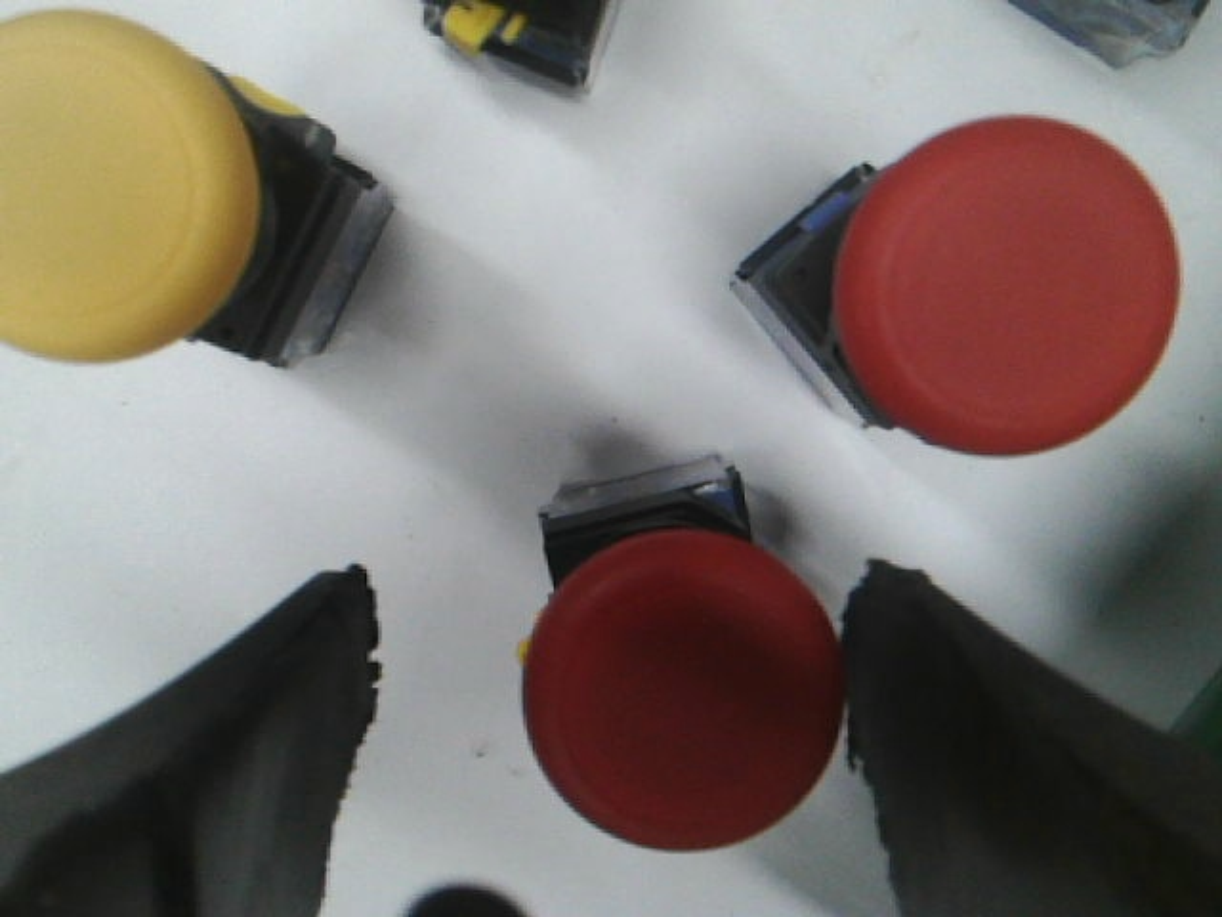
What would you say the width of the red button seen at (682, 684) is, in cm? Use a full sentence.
The real-world width of the red button seen at (682, 684) is close to 3.7 cm.
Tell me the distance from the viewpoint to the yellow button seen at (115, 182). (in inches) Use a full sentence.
The depth of the yellow button seen at (115, 182) is 4.0 in.
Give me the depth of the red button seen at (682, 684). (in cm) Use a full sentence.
The red button seen at (682, 684) sits 10.8 cm from the camera.
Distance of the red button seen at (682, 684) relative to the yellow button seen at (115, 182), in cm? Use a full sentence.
The distance of the yellow button seen at (115, 182) from the red button seen at (682, 684) is about 8.3 cm.
